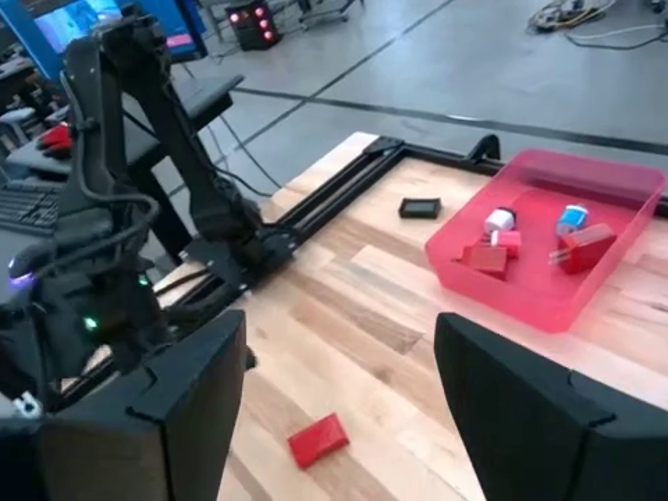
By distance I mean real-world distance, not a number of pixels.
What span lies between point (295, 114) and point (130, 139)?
2760 millimetres

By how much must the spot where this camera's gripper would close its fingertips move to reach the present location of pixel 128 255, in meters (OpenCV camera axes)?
(-0.177, -0.015, 0.262)

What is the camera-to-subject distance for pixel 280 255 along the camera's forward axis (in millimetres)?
748

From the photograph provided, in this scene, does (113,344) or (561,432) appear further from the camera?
(113,344)

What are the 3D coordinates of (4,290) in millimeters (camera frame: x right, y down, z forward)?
(-655, 79, 842)

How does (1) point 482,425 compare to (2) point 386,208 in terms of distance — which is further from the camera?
(2) point 386,208

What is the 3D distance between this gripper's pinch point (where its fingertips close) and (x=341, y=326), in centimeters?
52.6

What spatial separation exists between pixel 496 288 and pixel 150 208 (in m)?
0.393

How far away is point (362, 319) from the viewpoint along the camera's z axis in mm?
627

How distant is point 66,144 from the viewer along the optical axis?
3.506 ft

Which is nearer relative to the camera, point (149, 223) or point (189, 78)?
point (149, 223)

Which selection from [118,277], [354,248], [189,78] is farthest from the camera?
[189,78]

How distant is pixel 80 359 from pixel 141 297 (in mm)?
78

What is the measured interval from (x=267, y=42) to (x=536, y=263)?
5.613 metres

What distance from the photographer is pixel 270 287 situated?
73.1 cm

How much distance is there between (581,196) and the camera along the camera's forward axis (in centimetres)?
67.6

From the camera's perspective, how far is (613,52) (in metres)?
2.963

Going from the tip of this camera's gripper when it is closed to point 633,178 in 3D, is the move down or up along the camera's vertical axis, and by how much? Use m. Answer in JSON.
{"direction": "up", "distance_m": 0.112}

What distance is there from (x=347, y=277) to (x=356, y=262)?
0.035 m

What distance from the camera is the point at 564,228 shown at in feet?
1.997

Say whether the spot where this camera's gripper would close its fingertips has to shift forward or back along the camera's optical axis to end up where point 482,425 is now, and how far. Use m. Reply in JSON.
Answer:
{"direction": "back", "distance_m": 0.023}

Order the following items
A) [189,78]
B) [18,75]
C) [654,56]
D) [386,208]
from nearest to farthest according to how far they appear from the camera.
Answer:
[386,208]
[189,78]
[654,56]
[18,75]

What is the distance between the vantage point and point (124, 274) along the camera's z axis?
38.0cm

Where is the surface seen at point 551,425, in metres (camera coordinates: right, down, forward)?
(0.031, 0.025, 0.067)

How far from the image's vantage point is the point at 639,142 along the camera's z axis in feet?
7.383

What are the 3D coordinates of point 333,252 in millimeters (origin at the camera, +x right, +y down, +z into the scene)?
(-3, 4, 753)

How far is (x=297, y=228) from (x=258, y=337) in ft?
0.738
